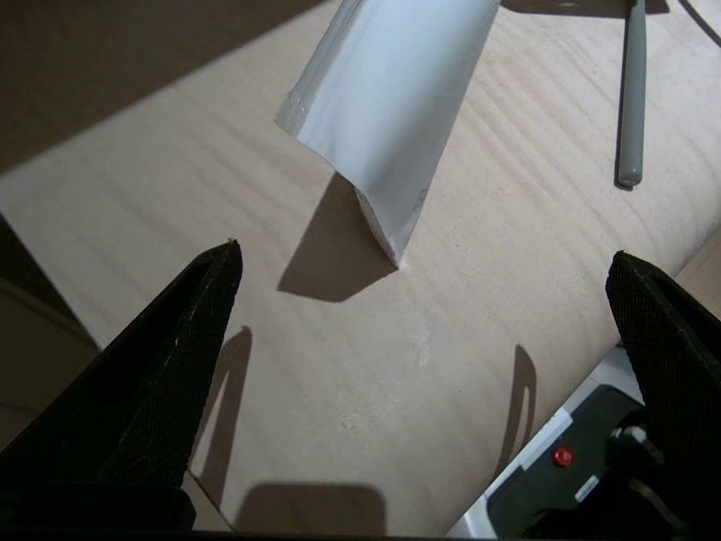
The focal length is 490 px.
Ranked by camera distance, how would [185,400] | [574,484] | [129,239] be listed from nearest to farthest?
1. [185,400]
2. [129,239]
3. [574,484]

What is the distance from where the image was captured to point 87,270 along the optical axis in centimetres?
18.2

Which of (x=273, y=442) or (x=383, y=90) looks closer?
(x=383, y=90)

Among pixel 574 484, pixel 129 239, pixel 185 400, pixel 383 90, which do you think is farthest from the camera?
pixel 574 484

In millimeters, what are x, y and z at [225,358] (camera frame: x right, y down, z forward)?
(-46, 30, 170)

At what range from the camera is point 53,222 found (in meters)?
0.188

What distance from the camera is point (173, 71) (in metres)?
0.218

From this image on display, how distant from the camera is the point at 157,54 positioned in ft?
0.725

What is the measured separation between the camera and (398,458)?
0.533 ft

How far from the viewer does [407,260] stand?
0.188 metres

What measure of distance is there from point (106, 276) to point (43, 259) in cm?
2.4

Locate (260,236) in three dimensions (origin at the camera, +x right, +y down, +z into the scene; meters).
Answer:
(-0.038, -0.013, 0.189)

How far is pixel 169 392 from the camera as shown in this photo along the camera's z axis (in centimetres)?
8.7

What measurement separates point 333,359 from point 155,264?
2.95 inches

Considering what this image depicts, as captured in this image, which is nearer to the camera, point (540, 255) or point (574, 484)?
point (540, 255)

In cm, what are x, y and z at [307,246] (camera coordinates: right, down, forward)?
(-2.0, -0.9, 18.8)

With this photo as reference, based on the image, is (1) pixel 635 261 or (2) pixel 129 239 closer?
(1) pixel 635 261

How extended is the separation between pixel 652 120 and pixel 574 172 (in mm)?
54

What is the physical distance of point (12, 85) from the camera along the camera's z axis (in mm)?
211

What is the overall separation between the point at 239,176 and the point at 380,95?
9.3cm

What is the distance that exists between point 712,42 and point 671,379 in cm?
24.2

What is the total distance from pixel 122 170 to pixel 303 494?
0.461 ft

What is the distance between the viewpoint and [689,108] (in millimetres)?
227
